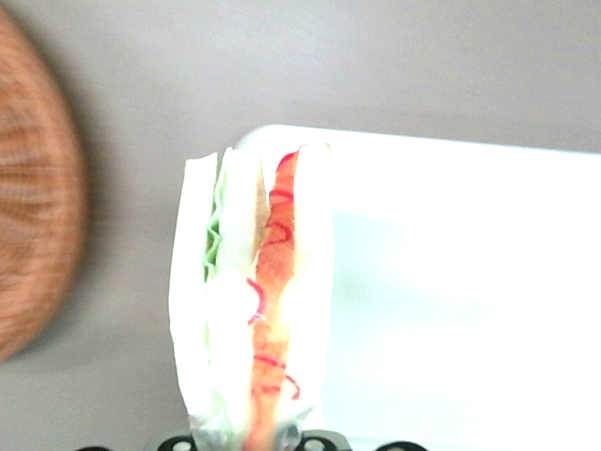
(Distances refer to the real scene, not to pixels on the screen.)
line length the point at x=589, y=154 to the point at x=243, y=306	33 centimetres
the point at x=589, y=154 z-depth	35 centimetres
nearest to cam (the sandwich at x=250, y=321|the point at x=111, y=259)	The sandwich at x=250, y=321
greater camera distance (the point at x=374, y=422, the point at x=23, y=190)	The point at x=374, y=422
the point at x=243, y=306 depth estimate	12 centimetres
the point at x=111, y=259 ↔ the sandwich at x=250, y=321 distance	28 centimetres
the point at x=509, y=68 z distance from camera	34 centimetres
